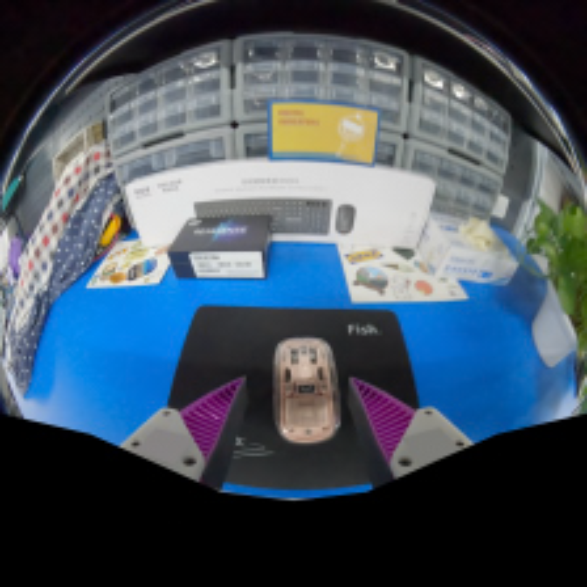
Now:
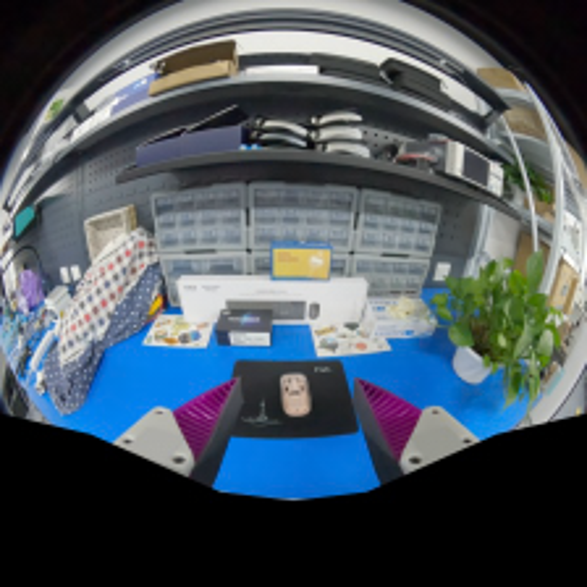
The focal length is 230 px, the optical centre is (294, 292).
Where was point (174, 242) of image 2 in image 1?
[130, 137]
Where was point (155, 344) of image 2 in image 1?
[100, 285]
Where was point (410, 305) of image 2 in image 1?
[489, 232]
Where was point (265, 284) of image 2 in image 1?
[259, 168]
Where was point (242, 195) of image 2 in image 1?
[224, 52]
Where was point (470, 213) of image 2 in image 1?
[526, 148]
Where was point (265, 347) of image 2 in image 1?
[256, 280]
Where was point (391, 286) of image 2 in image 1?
[457, 203]
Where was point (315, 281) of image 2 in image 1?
[350, 165]
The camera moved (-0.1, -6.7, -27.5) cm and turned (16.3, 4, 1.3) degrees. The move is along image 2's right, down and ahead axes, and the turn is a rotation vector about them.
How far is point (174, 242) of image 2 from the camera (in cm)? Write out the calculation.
Match in image 1: (130, 137)
Lens distortion: too large to triangulate
Estimated depth ≈ 60.2 cm
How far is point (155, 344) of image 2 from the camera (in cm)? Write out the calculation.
Match in image 1: (100, 285)
Lens distortion: too large to triangulate
Estimated depth ≈ 55.5 cm
